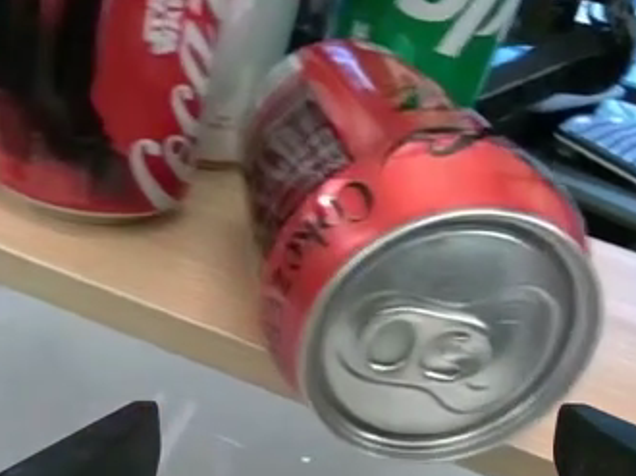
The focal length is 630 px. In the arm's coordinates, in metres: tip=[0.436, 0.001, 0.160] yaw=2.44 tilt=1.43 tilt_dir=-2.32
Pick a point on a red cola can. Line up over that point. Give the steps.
Red cola can: pixel (432, 293)
Where the gripper would land: below the image
Gap right in the image ≈ 0.011 m
Gap up in the image ≈ 0.013 m
Image right, in the arm's axes = (cos(yaw), sin(yaw)) = (cos(2.44), sin(2.44)) = (-0.764, 0.645)
Image up, in the arm's axes = (-sin(yaw), cos(yaw)) = (-0.645, -0.764)
Move = gap right · image right + gap up · image up = 0.011 · (-0.764, 0.645) + 0.013 · (-0.645, -0.764) = (-0.017, -0.003) m
Goal = tip + move = (0.436, 0.001) + (-0.017, -0.003) = (0.419, -0.002) m
Length of the move = √((-0.017)² + (-0.003)²) = 0.017 m
Lined up before the move (within 0.02 m)? 0.017 < 0.02, so yes
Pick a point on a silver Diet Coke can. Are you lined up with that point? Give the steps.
Silver Diet Coke can: pixel (234, 78)
Where the gripper would land: below the image
Gap right in the image ≈ -0.037 m
Gap up in the image ≈ 0.159 m
Image right, in the arm's axes = (cos(yaw), sin(yaw)) = (cos(2.44), sin(2.44)) = (-0.764, 0.645)
Image up, in the arm's axes = (-sin(yaw), cos(yaw)) = (-0.645, -0.764)
Move = gap right · image right + gap up · image up = -0.037 · (-0.764, 0.645) + 0.159 · (-0.645, -0.764) = (-0.074, -0.145) m
Goal = tip + move = (0.436, 0.001) + (-0.074, -0.145) = (0.362, -0.144) m
Length of the move = √((-0.074)² + (-0.145)²) = 0.163 m
Lined up (within 0.02 m)? 0.163 ≥ 0.02, so no
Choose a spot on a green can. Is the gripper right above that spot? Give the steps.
Green can: pixel (436, 14)
Where the gripper would land: below the image
Gap right in the image ≈ 0.025 m
Gap up in the image ≈ 0.150 m
Image right, in the arm's axes = (cos(yaw), sin(yaw)) = (cos(2.44), sin(2.44)) = (-0.764, 0.645)
Image up, in the arm's axes = (-sin(yaw), cos(yaw)) = (-0.645, -0.764)
Move = gap right · image right + gap up · image up = 0.025 · (-0.764, 0.645) + 0.150 · (-0.645, -0.764) = (-0.116, -0.098) m
Goal = tip + move = (0.436, 0.001) + (-0.116, -0.098) = (0.320, -0.097) m
Length of the move = √((-0.116)² + (-0.098)²) = 0.152 m
Lined up (within 0.02 m)? 0.152 ≥ 0.02, so no
